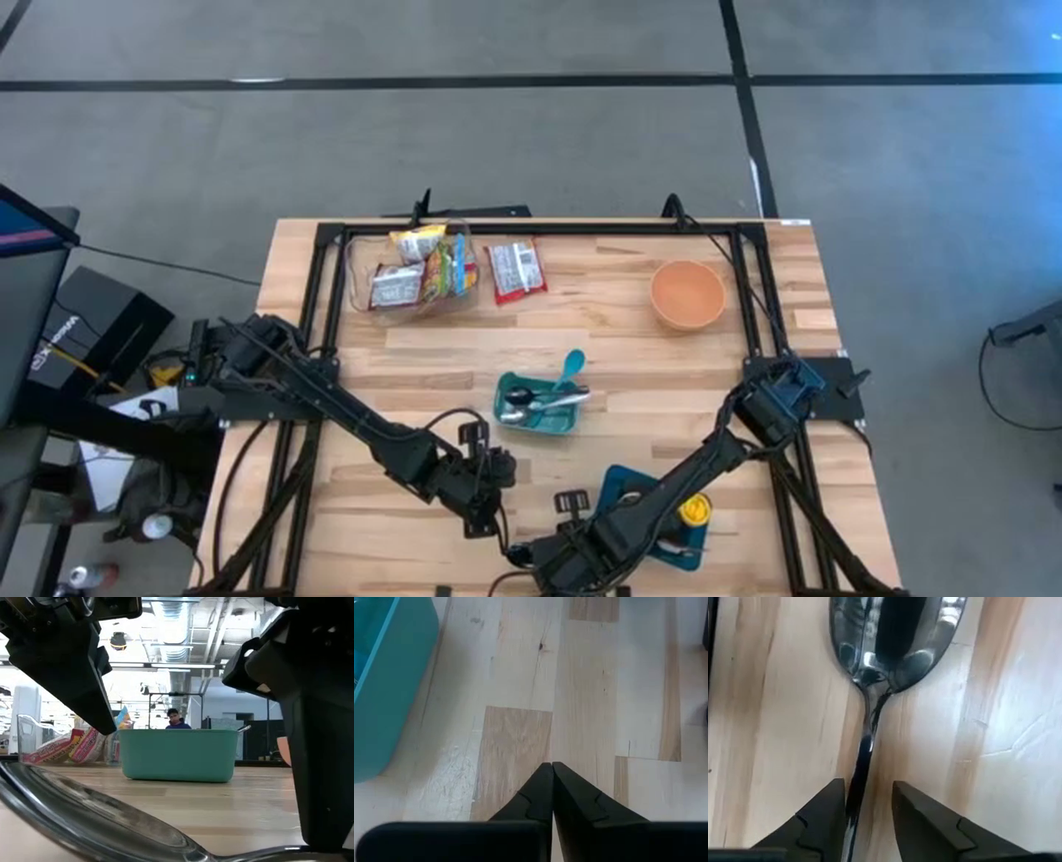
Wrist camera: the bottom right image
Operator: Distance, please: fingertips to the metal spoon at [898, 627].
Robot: That's about 5.9 centimetres.
